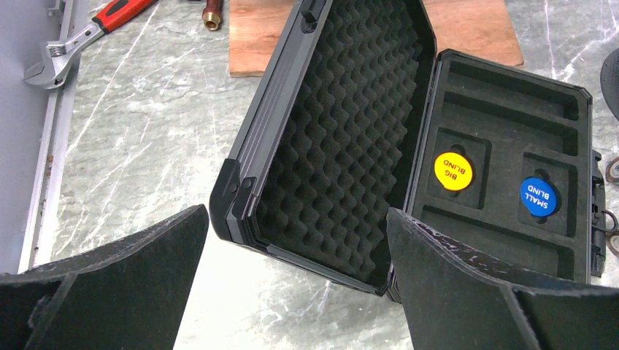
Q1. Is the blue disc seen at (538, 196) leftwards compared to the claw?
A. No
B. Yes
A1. A

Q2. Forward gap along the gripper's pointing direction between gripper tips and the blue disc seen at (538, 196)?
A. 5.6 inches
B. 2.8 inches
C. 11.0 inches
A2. A

